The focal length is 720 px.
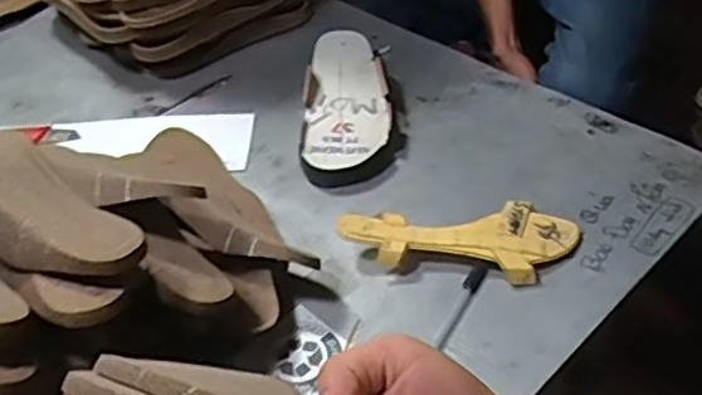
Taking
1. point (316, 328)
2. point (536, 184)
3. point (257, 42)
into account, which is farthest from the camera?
point (257, 42)

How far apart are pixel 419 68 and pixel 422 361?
588 mm

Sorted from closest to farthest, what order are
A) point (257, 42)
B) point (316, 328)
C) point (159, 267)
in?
point (159, 267)
point (316, 328)
point (257, 42)

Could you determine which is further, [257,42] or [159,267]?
[257,42]

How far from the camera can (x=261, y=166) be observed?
78.6cm

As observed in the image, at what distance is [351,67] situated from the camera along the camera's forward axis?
0.854 m

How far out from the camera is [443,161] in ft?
2.556

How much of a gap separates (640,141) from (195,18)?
1.794 ft

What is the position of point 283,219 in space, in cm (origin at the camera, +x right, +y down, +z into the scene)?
(-6.7, 2.2, 72.0)

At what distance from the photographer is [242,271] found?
2.022 feet

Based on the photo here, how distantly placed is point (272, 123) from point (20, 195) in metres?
0.371

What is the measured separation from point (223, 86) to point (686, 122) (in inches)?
28.02

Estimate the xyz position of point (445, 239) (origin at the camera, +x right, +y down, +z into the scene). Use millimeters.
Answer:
(87, 38, 656)

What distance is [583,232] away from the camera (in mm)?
681

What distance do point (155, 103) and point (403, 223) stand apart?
389mm

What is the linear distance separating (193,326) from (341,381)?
0.238 meters

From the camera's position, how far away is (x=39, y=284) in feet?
1.545

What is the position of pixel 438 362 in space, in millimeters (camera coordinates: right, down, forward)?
(45, 86, 372)

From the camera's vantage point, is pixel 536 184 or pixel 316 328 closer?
pixel 316 328

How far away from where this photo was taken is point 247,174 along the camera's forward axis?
0.781 meters

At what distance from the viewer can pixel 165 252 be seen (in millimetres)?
569

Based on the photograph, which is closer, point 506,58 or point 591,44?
point 591,44

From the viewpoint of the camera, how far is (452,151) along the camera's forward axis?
785 millimetres
